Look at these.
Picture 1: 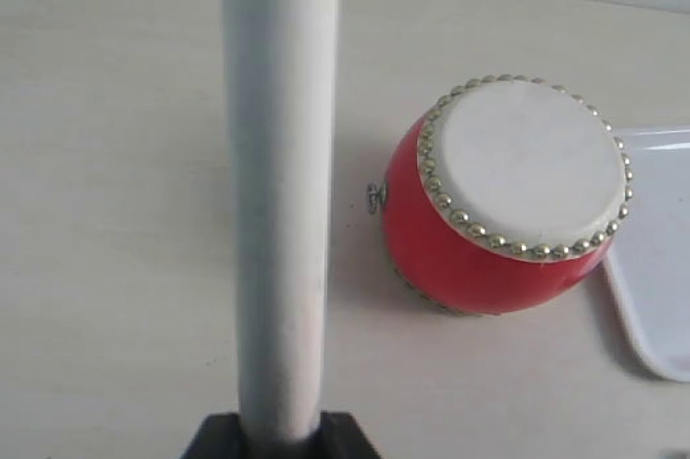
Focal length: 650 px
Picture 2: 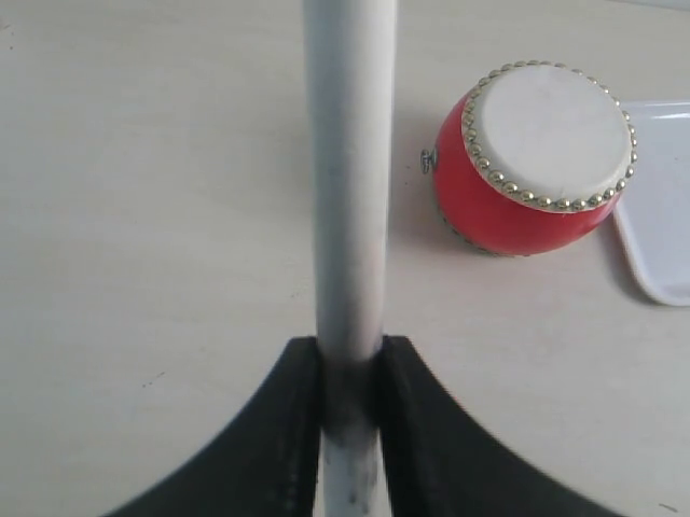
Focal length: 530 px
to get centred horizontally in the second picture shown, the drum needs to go left.
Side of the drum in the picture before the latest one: right.
